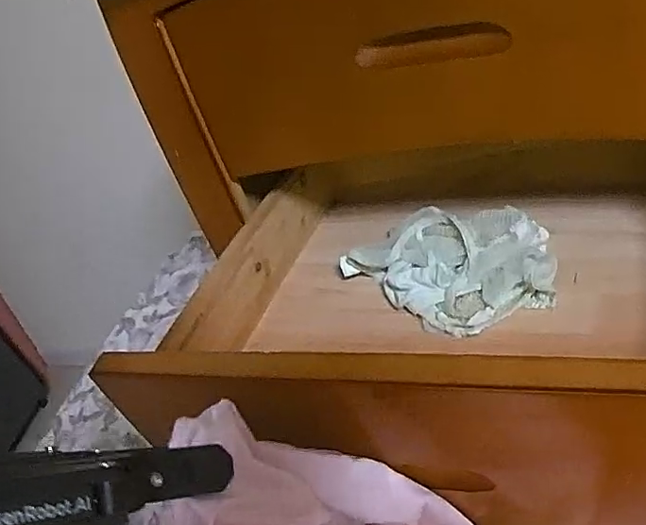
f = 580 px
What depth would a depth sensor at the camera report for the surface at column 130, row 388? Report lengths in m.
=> approx. 0.329 metres
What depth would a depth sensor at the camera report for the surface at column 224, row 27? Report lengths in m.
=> approx. 0.383 metres
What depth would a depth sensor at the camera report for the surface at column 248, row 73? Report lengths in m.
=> approx. 0.400 metres
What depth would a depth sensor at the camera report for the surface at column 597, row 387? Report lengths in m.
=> approx. 0.193 metres
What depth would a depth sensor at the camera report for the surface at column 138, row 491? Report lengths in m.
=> approx. 0.161 metres
